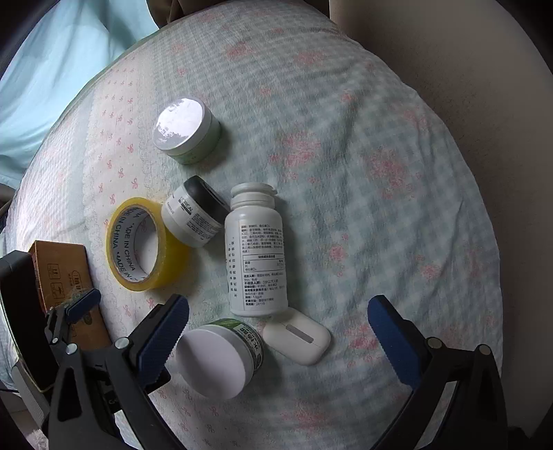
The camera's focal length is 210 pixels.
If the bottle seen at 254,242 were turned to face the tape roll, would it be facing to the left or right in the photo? left
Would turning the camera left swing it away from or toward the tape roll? toward
